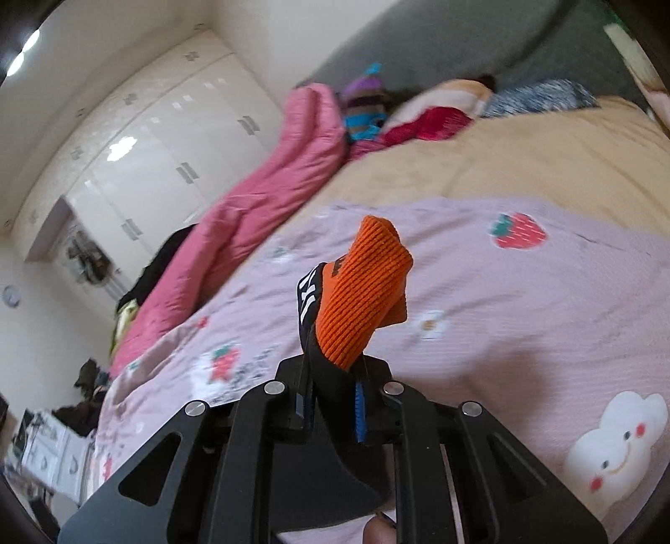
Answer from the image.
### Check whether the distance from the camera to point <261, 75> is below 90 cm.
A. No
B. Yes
A.

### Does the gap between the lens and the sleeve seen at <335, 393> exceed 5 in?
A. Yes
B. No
B.

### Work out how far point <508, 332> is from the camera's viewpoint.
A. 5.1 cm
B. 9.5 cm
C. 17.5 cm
C.

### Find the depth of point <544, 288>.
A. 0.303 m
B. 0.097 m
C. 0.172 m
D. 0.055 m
C.

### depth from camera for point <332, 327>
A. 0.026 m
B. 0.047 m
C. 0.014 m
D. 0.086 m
D.

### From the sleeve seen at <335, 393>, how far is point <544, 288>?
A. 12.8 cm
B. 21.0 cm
B.

